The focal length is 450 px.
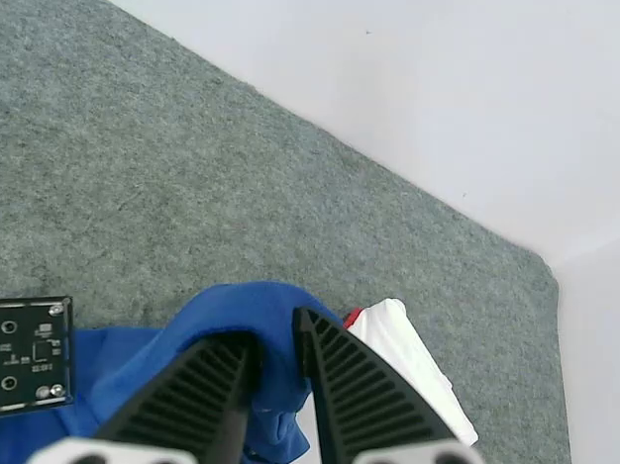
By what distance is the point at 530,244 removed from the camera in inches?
25.33

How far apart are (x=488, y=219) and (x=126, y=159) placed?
0.468m

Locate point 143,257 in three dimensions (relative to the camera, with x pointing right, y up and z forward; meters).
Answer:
(-0.136, -0.021, 0.368)

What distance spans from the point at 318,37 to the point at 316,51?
0.056ft

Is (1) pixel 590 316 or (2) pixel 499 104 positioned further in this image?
(1) pixel 590 316

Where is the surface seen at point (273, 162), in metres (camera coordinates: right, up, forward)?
(-0.039, 0.075, 0.485)

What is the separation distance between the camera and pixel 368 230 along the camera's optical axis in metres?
0.511

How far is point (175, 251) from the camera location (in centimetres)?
38.4

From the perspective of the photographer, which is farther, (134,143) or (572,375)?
(572,375)

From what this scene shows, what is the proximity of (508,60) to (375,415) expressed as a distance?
44.6cm

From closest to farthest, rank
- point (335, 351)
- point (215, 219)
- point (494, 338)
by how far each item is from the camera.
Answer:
point (335, 351) → point (215, 219) → point (494, 338)

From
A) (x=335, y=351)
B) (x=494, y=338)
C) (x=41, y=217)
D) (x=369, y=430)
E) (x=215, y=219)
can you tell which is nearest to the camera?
(x=369, y=430)

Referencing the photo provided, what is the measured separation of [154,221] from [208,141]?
0.111 meters

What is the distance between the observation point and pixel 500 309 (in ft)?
1.831

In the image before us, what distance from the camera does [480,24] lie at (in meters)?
0.417

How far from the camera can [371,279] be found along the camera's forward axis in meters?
0.478

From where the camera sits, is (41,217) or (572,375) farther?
(572,375)

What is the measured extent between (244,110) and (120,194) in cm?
17.9

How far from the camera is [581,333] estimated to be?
0.574 metres

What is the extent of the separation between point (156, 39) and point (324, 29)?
0.592 ft

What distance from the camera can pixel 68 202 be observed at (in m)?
0.359

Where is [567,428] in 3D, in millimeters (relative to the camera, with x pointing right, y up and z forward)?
(304, -233, 520)

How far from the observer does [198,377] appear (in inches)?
3.80
